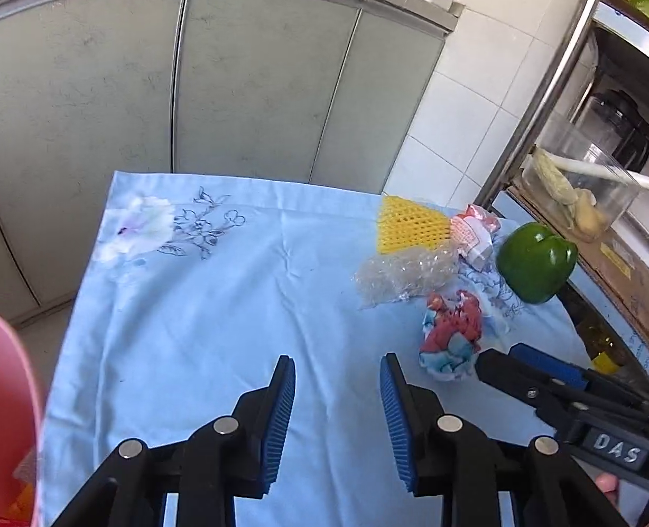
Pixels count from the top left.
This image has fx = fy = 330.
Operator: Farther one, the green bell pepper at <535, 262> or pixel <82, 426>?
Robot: The green bell pepper at <535, 262>
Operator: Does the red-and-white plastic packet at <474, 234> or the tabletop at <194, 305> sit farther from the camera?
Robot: The red-and-white plastic packet
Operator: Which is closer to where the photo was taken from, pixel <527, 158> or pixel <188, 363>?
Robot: Pixel <188, 363>
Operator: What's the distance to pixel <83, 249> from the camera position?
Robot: Roughly 57.2 cm
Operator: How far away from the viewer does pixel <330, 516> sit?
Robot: Roughly 14.2 cm
